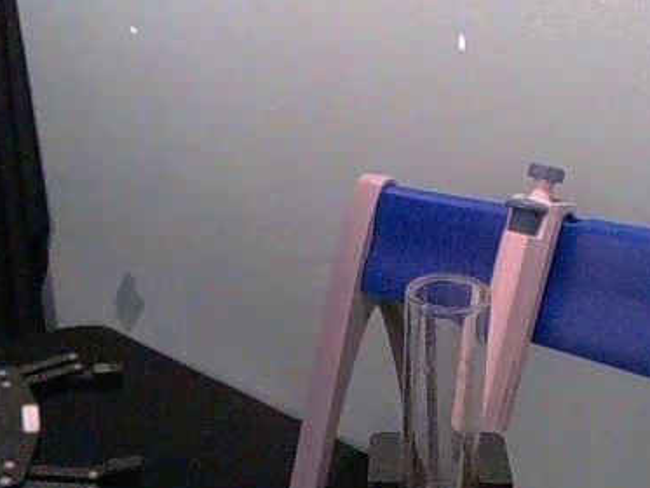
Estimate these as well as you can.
Q1. which one closer to camera, point (194, 183) or point (283, 161)?
A1. Point (283, 161)

Q2. Tell me how far into the scene point (180, 150) sits, measured from the camera.
A2. 76.4 cm

Q3. How much is the distance from point (283, 161) to point (180, 150)?
A3. 16.4 cm

Q4. How much distance separates the camera from point (647, 457)?
A4. 43.8 cm

Q5. Point (255, 319) — depth?
A5. 72.4 cm

Q6. Would point (75, 474) be more than 100 cm from the camera in this shot? Write 1 for yes and 0 for no.
A6. 0

Q7. Say the depth of point (389, 408).
A7. 60.8 cm

Q8. Point (75, 474) is how far from point (389, 408)?
A8. 29.0 cm

